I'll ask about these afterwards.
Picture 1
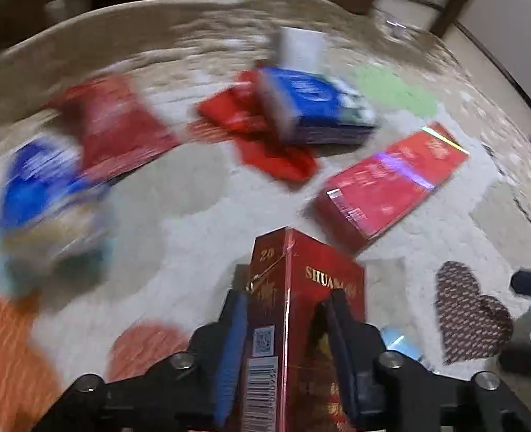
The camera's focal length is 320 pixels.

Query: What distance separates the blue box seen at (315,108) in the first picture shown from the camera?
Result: 18.2 cm
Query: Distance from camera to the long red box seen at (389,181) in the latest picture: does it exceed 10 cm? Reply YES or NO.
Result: YES
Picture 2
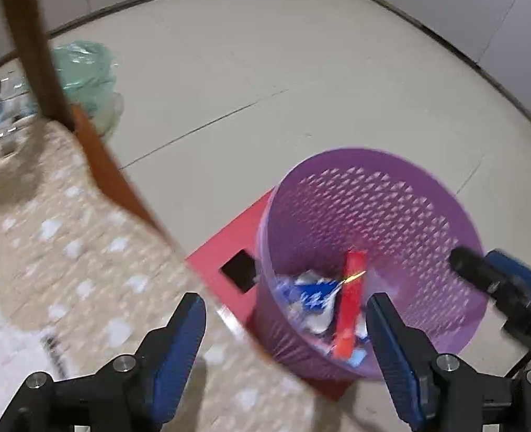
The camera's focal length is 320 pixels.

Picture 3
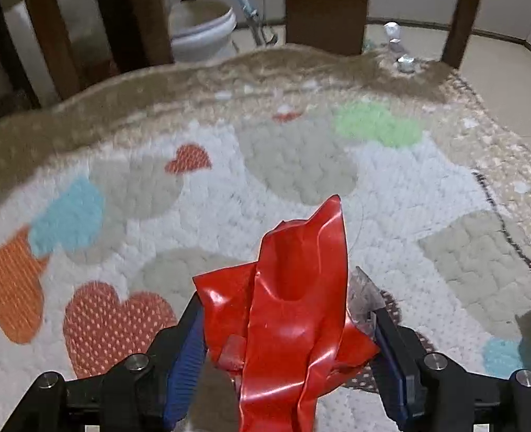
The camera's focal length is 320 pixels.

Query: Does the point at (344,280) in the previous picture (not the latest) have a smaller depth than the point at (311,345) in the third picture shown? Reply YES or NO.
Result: NO
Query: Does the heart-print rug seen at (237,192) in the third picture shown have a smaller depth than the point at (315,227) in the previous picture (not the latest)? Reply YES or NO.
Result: YES
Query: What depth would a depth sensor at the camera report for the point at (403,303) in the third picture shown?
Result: 19.5 cm
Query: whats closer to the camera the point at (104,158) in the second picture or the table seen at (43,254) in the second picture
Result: the table seen at (43,254) in the second picture
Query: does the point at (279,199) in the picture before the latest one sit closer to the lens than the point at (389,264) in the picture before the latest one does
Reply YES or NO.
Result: YES
